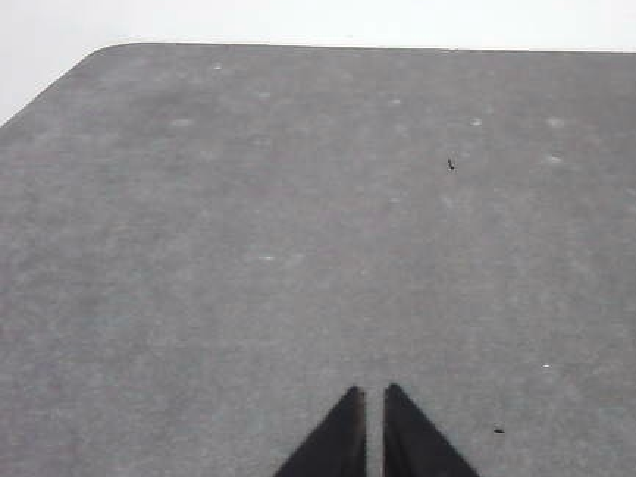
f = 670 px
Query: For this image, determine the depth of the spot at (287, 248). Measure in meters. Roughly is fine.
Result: That's 0.38 m.
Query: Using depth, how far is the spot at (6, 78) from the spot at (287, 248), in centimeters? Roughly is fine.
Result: Roughly 52 cm in a straight line.
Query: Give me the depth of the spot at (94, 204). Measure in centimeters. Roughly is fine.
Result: Around 43 cm.
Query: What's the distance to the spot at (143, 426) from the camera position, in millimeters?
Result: I'd say 276 mm.
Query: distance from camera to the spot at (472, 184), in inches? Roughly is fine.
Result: It's about 18 in away.
